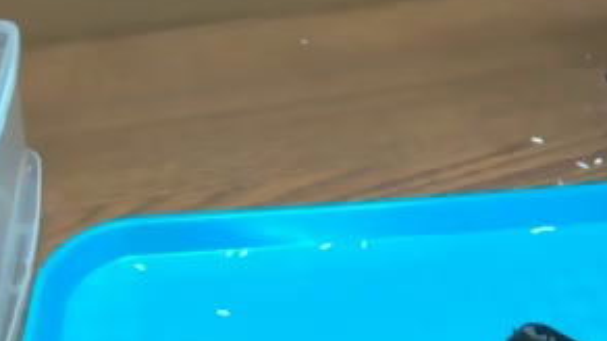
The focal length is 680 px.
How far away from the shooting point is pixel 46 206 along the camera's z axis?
0.39m

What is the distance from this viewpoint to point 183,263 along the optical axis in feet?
1.15

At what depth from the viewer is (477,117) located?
48.8cm

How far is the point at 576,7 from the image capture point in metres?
0.65

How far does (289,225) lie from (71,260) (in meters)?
0.12

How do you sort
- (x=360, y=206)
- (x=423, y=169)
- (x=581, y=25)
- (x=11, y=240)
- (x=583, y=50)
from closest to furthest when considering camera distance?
(x=11, y=240) < (x=360, y=206) < (x=423, y=169) < (x=583, y=50) < (x=581, y=25)

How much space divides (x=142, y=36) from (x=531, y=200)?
361 millimetres

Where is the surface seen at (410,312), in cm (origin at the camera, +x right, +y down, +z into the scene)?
(4.7, 6.5, 33.3)

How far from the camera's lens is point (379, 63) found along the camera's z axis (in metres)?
0.56

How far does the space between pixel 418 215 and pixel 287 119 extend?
0.446 feet

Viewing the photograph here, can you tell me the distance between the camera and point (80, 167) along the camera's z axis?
42.5cm

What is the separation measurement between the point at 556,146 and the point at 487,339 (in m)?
0.18

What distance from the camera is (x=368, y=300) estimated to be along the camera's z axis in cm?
33.7

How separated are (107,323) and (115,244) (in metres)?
0.05

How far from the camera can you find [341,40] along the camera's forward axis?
589 mm

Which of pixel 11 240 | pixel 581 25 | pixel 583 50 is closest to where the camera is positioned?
pixel 11 240

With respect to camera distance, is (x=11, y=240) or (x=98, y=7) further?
(x=98, y=7)

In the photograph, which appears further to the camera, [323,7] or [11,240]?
[323,7]

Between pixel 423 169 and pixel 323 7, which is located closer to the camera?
pixel 423 169

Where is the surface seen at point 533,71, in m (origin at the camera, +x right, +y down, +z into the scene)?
(0.171, -0.076, 0.545)

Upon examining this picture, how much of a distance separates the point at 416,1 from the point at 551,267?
0.37 m

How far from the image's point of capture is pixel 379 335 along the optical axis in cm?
32.0

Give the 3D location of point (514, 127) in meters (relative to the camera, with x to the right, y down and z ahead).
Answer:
(0.137, -0.030, 0.479)
